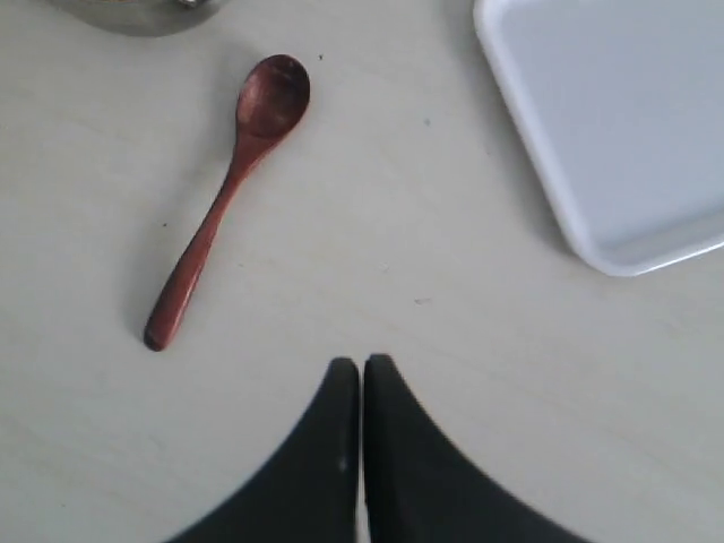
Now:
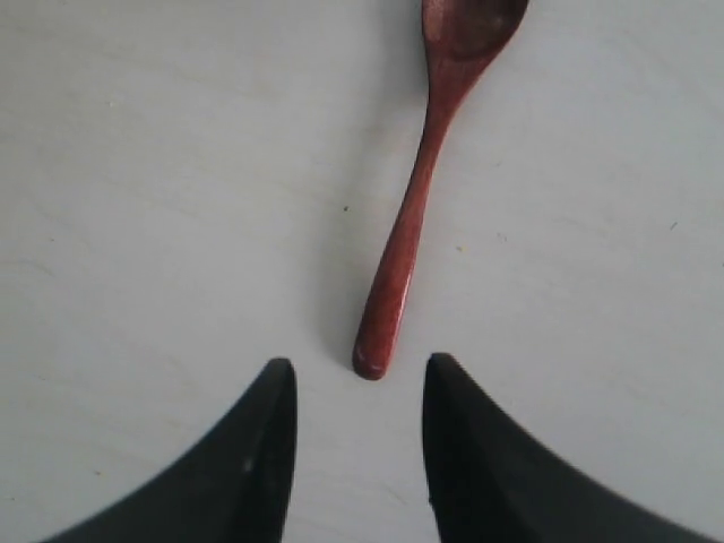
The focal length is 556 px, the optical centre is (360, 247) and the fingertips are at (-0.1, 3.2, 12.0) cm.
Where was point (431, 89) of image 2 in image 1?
[235, 153]
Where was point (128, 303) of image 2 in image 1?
out of view
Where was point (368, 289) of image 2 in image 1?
[164, 283]
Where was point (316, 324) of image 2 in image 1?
[123, 304]
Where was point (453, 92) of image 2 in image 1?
[250, 157]
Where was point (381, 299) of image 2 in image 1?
[172, 290]
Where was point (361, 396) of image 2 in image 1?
[145, 362]
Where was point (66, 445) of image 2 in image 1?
out of view
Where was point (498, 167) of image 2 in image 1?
[277, 213]
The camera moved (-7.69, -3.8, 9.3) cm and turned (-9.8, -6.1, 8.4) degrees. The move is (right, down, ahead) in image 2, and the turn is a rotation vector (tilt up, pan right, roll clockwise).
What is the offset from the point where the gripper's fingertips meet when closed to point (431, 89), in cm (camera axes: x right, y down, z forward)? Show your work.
In image 1: (235, 153)
Lens distortion: small
With the camera's turn undone = (235, 153) rotated by (9.8, 6.1, -8.4) degrees = (272, 70)
Disparity in x = 272 - 431 = -159 px
Pixels from centre = 272 - 360 = -88 px
Depth = (focal length * move right - pixels from centre * move ahead) / disparity = (556 * (-7.69) - (-88) * 9.3) / (-159) = (-4275.64 - (-818.4)) / (-159) = -3457.24 / (-159) = 21.7 cm
Right of the camera = (x - centre x) * depth / focal length = (431 - 360) * 21.7 / 556 = 2.8 cm
Down from the camera = (y - centre y) * depth / focal length = (89 - 247) * 21.7 / 556 = -6.2 cm
Offset = (right, down, depth) - fingertips = (2.8, -6.2, 21.7) - (-0.1, 3.2, 12.0) = (2.9, -9.4, 9.7) cm
Between the fingers? no
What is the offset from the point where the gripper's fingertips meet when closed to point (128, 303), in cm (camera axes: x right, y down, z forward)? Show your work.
In image 1: out of view, so can't triangulate
Estimated depth ≈ 23.6 cm
Right of the camera = (x - centre x) * depth / focal length = (128 - 360) * 23.6 / 556 = -9.8 cm
Down from the camera = (y - centre y) * depth / focal length = (303 - 247) * 23.6 / 556 = 2.4 cm
Offset = (right, down, depth) - fingertips = (-9.8, 2.4, 23.6) - (-0.1, 3.2, 12.0) = (-9.7, -0.8, 11.6) cm
Between the fingers? no
